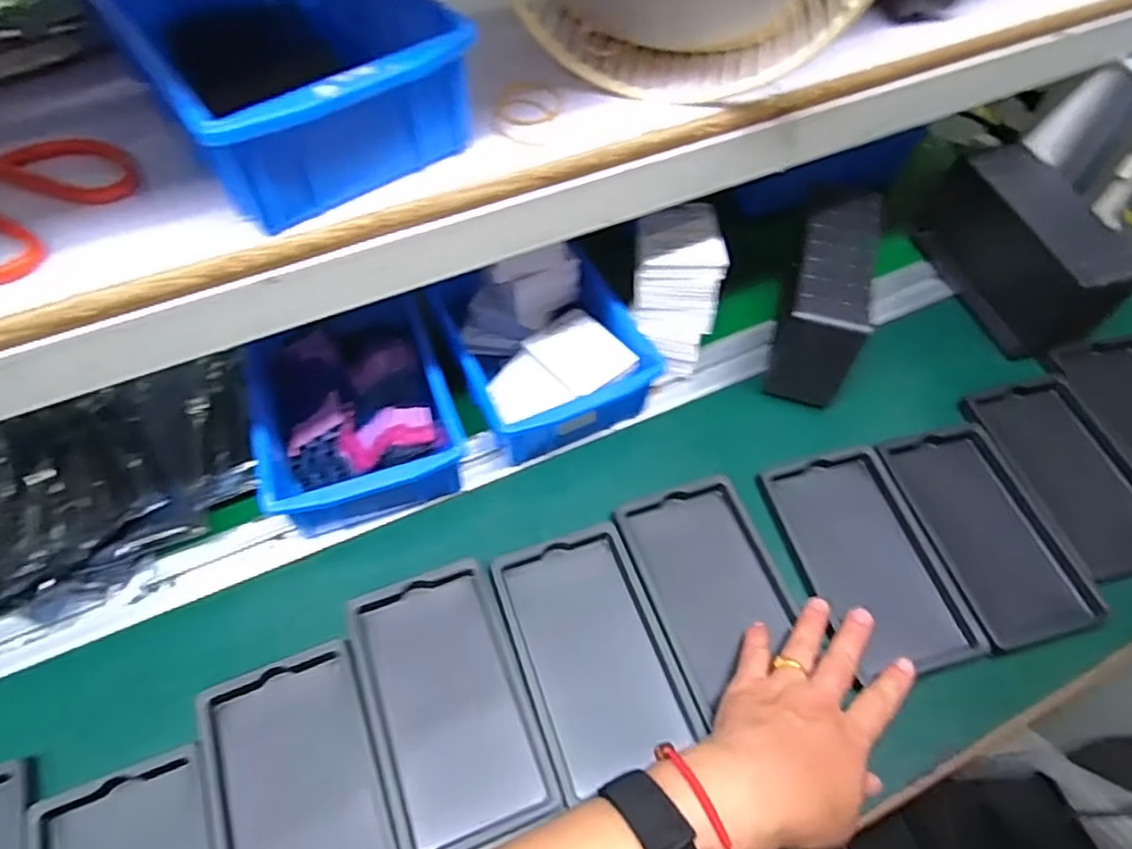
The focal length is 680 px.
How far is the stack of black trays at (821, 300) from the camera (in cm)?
55.7
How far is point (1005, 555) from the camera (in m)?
0.483
